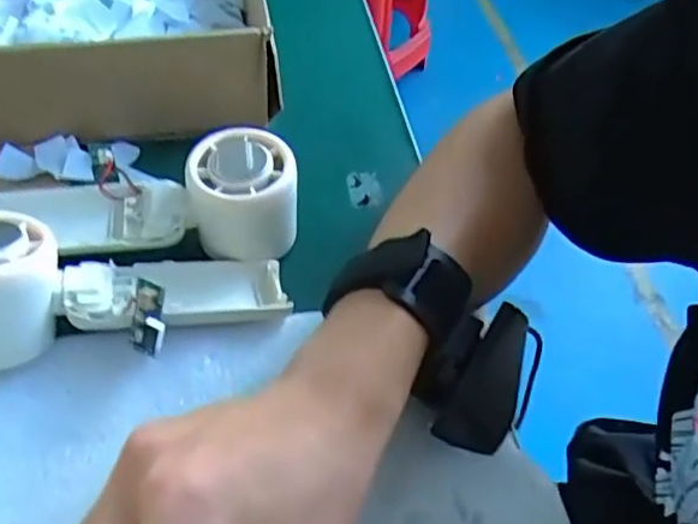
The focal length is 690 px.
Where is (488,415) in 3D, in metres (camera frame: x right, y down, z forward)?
(0.059, 0.066, 0.302)

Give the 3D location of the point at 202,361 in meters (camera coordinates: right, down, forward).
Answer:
(-0.070, 0.047, 0.326)

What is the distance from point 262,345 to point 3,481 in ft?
0.41

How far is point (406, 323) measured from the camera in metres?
0.28

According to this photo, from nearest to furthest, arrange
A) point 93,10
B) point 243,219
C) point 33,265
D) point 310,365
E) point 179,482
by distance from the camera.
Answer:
point 179,482 < point 310,365 < point 33,265 < point 243,219 < point 93,10

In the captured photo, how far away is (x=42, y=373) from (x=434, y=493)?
0.19 meters

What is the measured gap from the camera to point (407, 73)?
1.68 meters

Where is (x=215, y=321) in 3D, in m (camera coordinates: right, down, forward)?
(-0.065, 0.029, 0.331)

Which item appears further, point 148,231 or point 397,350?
point 148,231

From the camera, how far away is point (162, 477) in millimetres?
202

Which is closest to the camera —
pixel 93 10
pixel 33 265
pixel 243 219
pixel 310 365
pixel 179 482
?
pixel 179 482

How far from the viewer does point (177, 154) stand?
440mm

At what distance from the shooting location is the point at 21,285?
29.1 cm

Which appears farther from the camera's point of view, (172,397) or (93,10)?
(93,10)

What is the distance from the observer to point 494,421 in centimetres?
30.1

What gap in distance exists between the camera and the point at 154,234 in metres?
0.35

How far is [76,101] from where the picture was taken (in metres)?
0.39

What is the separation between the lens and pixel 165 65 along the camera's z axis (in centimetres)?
38.7

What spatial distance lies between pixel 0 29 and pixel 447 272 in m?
0.35

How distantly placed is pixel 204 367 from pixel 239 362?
1.6 centimetres

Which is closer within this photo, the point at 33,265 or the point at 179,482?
the point at 179,482

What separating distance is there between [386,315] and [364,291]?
0.02 m

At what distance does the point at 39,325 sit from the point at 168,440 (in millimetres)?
123
